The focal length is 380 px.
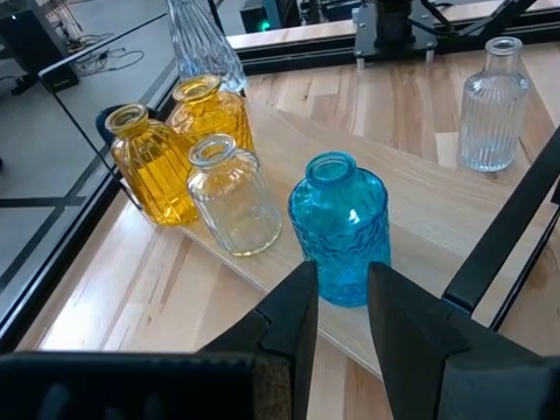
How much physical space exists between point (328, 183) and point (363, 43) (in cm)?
47.4

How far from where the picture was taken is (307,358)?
7.2cm

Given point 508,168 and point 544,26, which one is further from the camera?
point 544,26

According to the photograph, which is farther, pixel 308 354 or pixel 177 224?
pixel 177 224

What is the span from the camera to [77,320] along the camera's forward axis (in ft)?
1.275

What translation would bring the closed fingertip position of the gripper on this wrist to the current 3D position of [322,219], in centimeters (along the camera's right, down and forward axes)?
(0.6, -1.4, 11.3)

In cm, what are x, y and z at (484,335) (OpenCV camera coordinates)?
(3.5, 2.2, 6.2)

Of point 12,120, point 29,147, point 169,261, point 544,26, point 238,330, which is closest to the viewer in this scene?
point 238,330

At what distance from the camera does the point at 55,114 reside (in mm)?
2880

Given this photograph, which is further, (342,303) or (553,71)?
(553,71)

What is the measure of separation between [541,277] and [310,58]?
0.486m

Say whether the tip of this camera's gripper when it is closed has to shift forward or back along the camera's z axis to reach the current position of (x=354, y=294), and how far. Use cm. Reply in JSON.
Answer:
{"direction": "forward", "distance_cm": 15.4}

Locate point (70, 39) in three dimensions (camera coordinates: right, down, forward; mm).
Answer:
(-1989, -1632, 3776)

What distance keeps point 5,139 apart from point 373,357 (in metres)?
3.246

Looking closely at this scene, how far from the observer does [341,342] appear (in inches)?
10.10

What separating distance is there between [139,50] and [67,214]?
79.12 inches

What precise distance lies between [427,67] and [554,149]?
465 millimetres

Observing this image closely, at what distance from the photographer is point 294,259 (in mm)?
315

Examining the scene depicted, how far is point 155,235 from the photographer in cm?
44.6

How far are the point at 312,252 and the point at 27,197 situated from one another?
7.843ft

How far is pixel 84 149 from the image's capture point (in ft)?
7.947

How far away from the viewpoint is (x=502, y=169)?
38.4cm

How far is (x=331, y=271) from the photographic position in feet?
0.810

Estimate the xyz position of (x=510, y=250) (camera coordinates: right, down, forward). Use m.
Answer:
(0.081, 0.014, 0.126)

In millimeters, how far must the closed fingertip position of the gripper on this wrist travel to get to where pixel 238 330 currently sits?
50

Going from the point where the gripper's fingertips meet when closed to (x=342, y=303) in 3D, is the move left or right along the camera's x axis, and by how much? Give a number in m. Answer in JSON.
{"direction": "right", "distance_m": 0.026}

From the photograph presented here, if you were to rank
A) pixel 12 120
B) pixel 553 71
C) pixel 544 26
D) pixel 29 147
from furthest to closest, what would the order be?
pixel 12 120 → pixel 29 147 → pixel 544 26 → pixel 553 71
